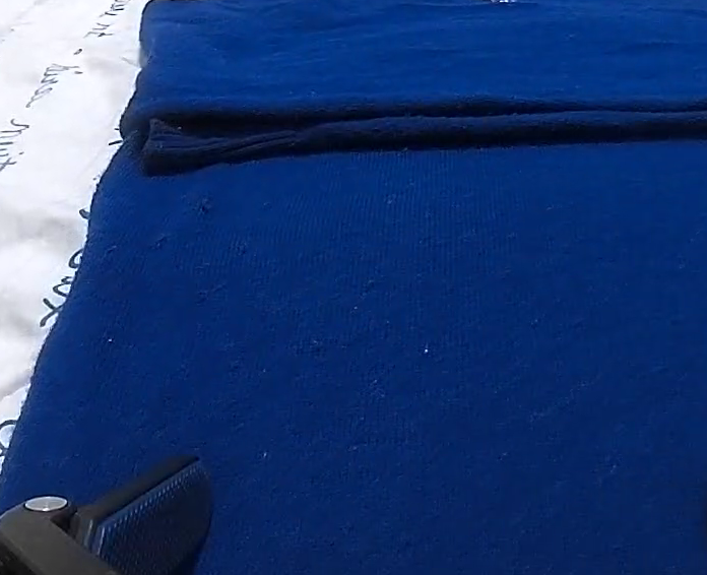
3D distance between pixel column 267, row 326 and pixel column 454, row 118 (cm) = 10.5
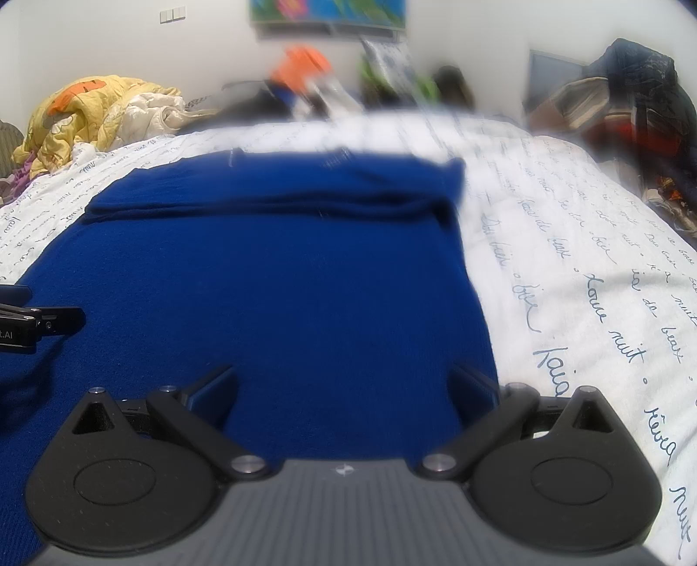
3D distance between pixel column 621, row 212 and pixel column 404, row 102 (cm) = 77.6
